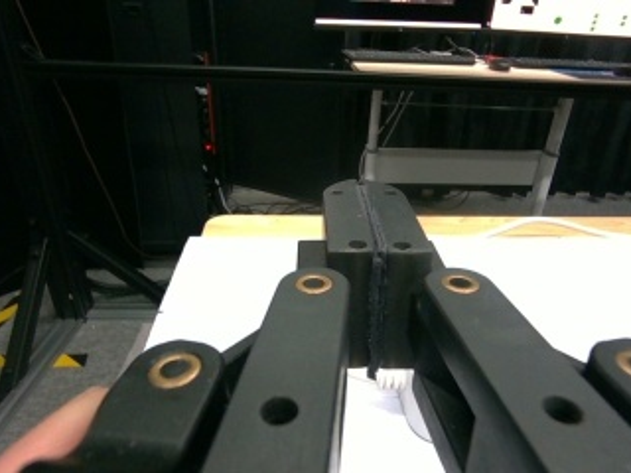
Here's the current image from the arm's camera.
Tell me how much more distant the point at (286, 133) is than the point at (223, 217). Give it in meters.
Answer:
1.5 m
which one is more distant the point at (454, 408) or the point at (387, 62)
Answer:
The point at (387, 62)
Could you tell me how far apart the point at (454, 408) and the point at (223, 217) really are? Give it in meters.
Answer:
0.5 m
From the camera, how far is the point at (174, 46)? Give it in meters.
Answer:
1.3 m
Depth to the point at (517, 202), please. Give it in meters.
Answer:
2.4 m
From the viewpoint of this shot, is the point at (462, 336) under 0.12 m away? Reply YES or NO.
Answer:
YES
